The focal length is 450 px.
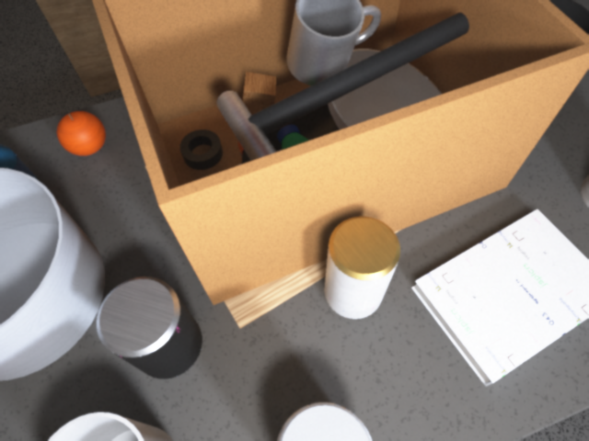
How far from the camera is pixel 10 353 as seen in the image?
0.428 m

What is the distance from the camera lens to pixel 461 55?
0.561 metres

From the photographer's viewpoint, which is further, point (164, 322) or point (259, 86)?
point (259, 86)

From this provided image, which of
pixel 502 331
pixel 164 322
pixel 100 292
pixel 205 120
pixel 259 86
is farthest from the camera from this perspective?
pixel 205 120

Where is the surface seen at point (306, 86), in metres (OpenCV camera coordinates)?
(0.017, -0.202, 0.680)

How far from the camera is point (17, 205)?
53.5 centimetres

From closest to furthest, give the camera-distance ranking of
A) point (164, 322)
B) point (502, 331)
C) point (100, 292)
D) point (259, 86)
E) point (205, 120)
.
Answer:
point (164, 322), point (502, 331), point (100, 292), point (259, 86), point (205, 120)

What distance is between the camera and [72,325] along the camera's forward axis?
0.478 metres

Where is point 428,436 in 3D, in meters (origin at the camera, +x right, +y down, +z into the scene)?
(0.132, 0.214, 0.446)

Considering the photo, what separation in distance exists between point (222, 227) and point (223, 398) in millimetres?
197

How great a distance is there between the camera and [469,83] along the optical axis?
22.25 inches

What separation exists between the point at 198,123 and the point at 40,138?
0.226m

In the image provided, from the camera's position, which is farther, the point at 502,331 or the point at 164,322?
the point at 502,331

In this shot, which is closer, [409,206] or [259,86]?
[409,206]

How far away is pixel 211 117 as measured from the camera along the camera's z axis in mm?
655

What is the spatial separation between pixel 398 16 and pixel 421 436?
558 mm

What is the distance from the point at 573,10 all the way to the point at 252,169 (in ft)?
1.738

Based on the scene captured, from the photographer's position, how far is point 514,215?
0.566 meters

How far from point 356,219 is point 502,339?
20.5 centimetres

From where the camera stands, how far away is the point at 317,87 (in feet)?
1.569

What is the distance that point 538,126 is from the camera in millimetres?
475

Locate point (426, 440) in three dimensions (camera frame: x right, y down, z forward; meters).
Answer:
(0.130, 0.217, 0.444)

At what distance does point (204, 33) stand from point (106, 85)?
4.753 ft
